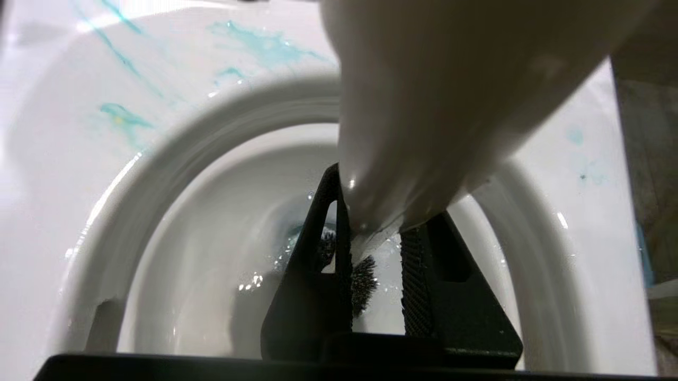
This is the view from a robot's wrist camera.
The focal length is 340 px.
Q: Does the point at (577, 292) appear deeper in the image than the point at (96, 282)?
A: yes
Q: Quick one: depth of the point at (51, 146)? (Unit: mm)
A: 172 mm
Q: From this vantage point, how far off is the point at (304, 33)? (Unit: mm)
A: 216 mm
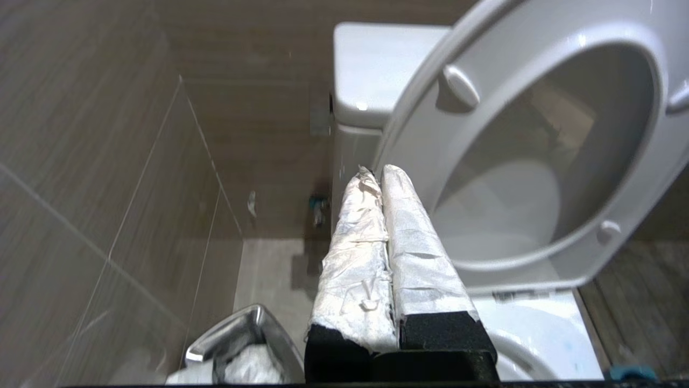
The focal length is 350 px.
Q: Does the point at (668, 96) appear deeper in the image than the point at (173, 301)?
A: no
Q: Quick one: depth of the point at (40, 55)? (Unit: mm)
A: 315 mm
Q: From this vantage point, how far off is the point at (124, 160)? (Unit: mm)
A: 453 mm
